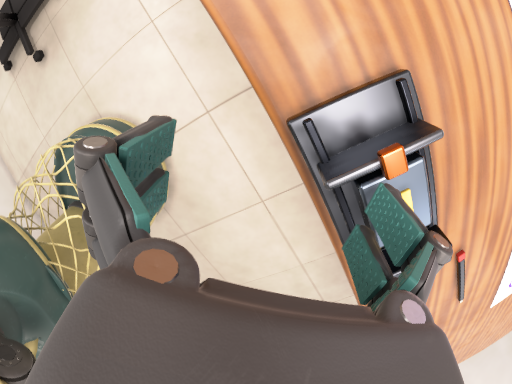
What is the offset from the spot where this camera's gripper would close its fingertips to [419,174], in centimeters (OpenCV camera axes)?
(9.7, -1.1, 0.0)

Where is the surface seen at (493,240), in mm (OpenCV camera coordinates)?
(329, 67, 212)

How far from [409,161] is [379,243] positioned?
0.064 m

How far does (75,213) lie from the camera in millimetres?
810

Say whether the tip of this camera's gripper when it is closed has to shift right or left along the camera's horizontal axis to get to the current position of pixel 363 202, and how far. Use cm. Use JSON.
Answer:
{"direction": "right", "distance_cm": 6.1}

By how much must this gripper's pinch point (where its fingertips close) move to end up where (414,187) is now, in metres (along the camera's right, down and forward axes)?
(0.096, -0.003, 0.005)

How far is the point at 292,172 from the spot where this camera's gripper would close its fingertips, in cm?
87.6

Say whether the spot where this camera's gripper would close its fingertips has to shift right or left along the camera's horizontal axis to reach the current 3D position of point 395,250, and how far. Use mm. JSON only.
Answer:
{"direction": "right", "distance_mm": 55}

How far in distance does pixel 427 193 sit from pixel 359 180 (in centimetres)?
5.3

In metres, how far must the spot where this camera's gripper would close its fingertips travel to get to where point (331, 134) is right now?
0.065

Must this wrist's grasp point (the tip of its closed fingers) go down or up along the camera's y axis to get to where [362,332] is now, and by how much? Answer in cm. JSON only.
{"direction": "down", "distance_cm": 2.5}

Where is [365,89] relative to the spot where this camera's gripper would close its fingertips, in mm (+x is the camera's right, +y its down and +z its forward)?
(65, -68, 10)

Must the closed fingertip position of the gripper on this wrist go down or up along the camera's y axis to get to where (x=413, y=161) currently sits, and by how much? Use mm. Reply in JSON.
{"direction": "up", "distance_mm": 19}

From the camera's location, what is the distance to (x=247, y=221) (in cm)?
112.3

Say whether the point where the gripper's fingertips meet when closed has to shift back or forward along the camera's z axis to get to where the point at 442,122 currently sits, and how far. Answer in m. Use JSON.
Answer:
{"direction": "forward", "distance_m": 0.025}

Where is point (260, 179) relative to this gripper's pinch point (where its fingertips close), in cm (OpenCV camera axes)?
(1.1, -5.2, 88.5)

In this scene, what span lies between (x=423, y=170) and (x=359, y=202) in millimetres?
53

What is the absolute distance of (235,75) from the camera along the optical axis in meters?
0.813

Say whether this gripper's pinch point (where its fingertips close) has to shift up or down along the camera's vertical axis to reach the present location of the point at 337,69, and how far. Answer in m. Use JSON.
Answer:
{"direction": "up", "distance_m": 0.085}

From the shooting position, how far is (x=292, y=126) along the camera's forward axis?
0.511ft
